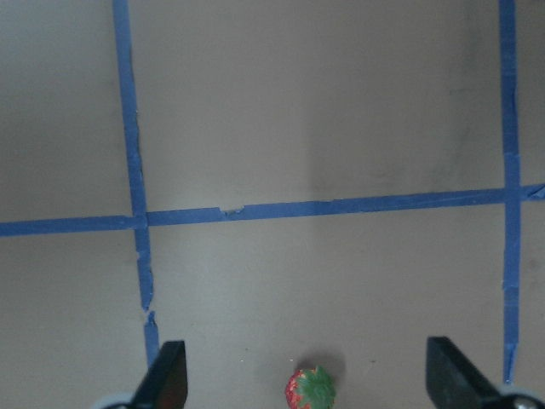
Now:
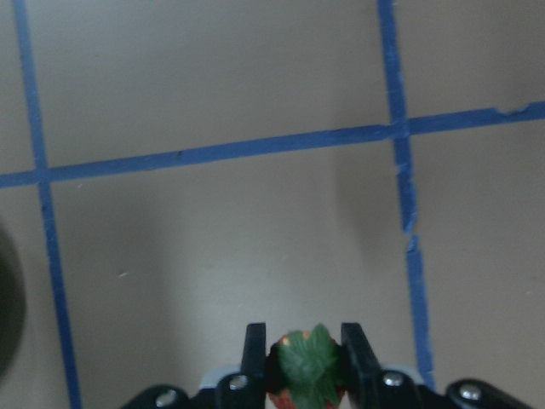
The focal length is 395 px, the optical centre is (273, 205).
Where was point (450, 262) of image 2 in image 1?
[181, 335]
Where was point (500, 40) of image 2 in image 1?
[222, 152]
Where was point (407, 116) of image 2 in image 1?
[146, 210]
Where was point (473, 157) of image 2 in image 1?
[200, 248]
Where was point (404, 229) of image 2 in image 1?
[143, 306]
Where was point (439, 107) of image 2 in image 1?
[173, 205]
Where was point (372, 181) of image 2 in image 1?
[116, 264]
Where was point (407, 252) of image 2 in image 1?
[145, 326]
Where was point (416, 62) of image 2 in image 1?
[154, 164]
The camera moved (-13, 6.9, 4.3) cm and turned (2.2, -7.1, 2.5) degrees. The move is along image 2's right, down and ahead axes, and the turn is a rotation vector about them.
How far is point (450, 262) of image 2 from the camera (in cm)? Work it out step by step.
In image 1: (181, 335)
Lens distortion: small
With the camera's turn undone = (181, 335) rotated by (-2.2, 7.1, -2.5) degrees = (237, 352)
Shift in x = 237 − 450 = -213 px
Pixels from centre = 237 − 273 = -36 px
Depth = (focal length × move right − pixels from centre × move ahead) ÷ shift = (395 × (-13) − (-36) × 4.3) ÷ (-213) = (-5135 − (-154.8)) ÷ (-213) = -4980.2 ÷ (-213) = 23.4 cm
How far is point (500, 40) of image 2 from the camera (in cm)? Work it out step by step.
In image 1: (222, 152)
Lens distortion: small
With the camera's turn undone = (222, 152) rotated by (-2.2, 7.1, -2.5) degrees = (269, 169)
Shift in x = 269 − 500 = -231 px
Pixels from centre = 269 − 273 = -4 px
Depth = (focal length × move right − pixels from centre × move ahead) ÷ shift = (395 × (-13) − (-4) × 4.3) ÷ (-231) = (-5135 − (-17.2)) ÷ (-231) = -5117.8 ÷ (-231) = 22.2 cm
